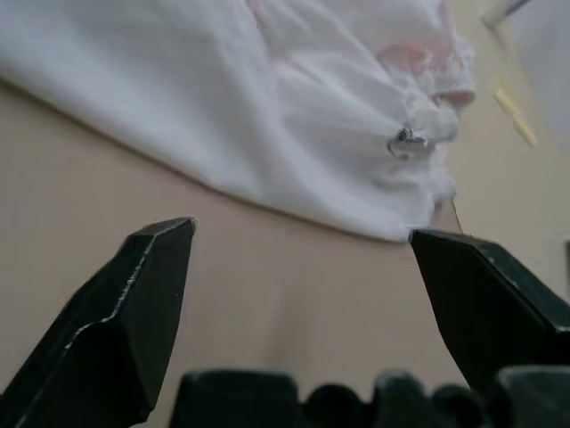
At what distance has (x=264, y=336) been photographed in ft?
0.51

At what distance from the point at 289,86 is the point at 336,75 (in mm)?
43

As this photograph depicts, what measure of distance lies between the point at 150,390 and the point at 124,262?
0.03 meters

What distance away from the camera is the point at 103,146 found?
0.514 feet

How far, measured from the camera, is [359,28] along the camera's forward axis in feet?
0.92

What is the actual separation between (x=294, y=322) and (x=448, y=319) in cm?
9.8

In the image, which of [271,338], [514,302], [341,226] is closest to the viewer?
[514,302]

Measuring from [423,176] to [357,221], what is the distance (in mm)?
83

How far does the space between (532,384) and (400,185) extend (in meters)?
0.22

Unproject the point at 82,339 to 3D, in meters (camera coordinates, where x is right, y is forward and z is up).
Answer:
(-0.031, 0.055, -0.020)

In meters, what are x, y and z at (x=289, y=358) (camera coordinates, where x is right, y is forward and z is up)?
(0.004, 0.158, -0.066)

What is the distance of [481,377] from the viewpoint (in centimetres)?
6.9

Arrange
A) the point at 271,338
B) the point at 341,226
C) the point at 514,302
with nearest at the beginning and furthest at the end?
the point at 514,302 → the point at 271,338 → the point at 341,226

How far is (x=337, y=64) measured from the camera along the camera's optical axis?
0.25 meters

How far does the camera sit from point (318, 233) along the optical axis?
0.680ft

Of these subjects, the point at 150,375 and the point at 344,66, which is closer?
the point at 150,375

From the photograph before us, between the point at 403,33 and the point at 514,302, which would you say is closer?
the point at 514,302

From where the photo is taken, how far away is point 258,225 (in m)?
0.18

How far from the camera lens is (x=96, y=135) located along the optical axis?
15.7 centimetres

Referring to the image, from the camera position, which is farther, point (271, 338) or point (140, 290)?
point (271, 338)

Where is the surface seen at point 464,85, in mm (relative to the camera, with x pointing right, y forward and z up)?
(195, 375, 135)

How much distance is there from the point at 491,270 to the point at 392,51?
0.947 feet

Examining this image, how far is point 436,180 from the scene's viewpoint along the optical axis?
28.1 centimetres
